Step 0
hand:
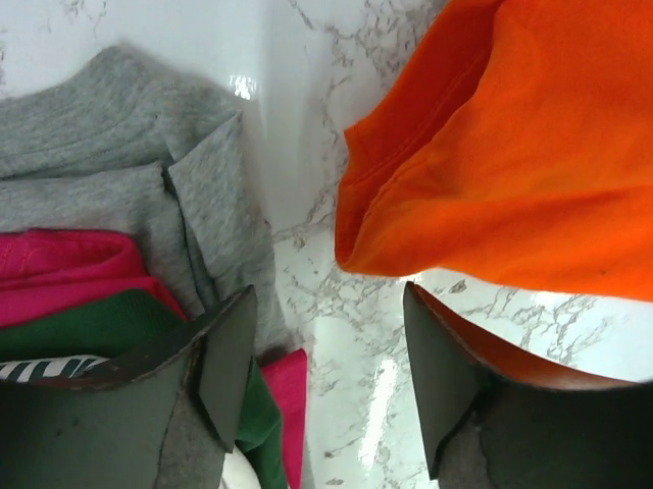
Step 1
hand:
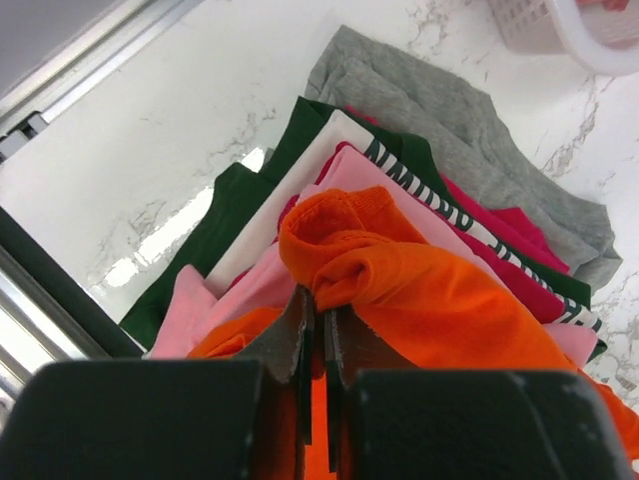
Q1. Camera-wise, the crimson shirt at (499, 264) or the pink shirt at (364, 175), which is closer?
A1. The pink shirt.

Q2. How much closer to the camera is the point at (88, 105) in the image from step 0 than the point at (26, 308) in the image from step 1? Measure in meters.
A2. 0.145 m.

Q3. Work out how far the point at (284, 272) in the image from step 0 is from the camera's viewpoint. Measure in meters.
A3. Around 0.176 m.

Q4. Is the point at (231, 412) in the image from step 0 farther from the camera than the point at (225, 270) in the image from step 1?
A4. No.

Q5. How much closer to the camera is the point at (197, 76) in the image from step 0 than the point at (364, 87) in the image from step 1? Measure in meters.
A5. 0.122 m.

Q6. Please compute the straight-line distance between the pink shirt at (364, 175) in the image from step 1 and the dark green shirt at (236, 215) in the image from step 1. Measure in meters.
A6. Around 0.104 m.

